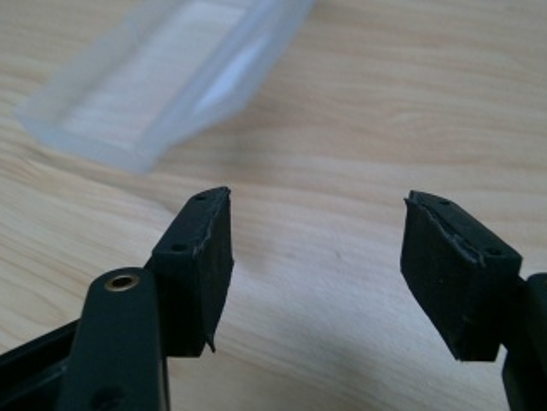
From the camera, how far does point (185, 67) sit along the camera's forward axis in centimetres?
23.0

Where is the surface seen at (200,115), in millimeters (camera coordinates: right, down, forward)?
(-40, -49, 205)

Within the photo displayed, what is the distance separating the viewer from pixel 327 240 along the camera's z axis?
0.521 ft

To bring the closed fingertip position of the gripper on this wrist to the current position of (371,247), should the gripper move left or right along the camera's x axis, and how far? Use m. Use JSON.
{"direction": "right", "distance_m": 0.029}

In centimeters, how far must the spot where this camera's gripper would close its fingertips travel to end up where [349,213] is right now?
5.8

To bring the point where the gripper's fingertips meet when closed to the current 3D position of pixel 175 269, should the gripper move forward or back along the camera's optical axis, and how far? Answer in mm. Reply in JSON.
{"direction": "back", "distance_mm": 40}

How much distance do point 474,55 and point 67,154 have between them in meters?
0.243

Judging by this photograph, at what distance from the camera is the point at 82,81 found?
0.743ft

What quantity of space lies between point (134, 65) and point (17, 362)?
208 mm

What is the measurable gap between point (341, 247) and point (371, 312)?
0.030 meters

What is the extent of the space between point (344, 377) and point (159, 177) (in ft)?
0.398

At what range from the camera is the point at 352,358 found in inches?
5.19

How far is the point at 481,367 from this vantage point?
12.8 cm

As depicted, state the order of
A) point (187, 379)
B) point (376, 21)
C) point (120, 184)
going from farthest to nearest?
point (376, 21)
point (120, 184)
point (187, 379)

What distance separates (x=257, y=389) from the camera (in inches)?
5.04

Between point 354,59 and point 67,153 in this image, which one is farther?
point 354,59

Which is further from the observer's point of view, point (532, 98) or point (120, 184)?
point (532, 98)

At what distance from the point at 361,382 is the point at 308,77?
166 millimetres

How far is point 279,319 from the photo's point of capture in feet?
0.463

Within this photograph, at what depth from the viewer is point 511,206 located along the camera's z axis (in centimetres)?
16.4

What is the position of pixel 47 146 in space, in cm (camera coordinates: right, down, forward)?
(-11.8, -3.1, 19.7)

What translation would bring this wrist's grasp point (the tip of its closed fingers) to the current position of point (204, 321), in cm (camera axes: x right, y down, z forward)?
(-2.7, 1.7, -3.6)

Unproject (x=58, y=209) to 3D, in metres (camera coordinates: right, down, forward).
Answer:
(-0.099, 0.002, 0.174)

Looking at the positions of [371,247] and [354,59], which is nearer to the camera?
[371,247]

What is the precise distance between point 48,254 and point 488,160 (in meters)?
0.208

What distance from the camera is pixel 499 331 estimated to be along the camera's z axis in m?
0.074

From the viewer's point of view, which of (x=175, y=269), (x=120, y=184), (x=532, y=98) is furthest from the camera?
(x=532, y=98)
